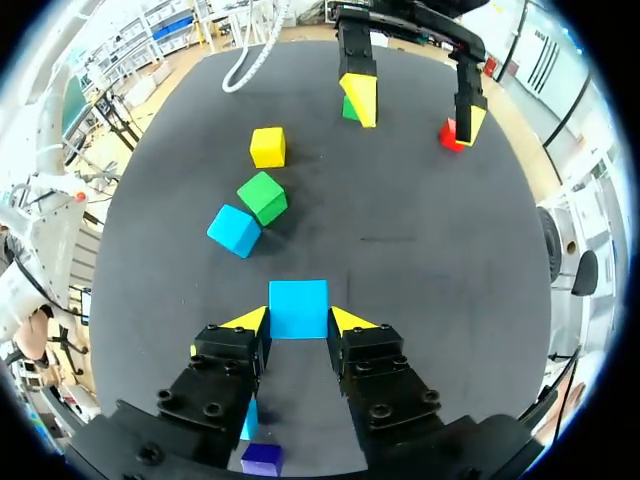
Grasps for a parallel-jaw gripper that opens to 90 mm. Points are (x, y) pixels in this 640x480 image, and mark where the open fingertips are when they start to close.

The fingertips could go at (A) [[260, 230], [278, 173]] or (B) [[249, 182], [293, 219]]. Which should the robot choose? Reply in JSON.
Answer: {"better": "B", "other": "finger_hits_object"}

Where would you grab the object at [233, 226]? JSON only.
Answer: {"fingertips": [[231, 203], [272, 235]]}

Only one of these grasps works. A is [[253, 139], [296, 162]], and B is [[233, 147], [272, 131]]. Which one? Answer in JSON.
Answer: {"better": "A", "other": "slips"}

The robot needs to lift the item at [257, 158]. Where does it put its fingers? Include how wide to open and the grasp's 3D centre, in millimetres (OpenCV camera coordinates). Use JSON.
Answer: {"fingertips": [[247, 154], [295, 151]], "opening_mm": 52, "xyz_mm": [-37, -84, 210]}

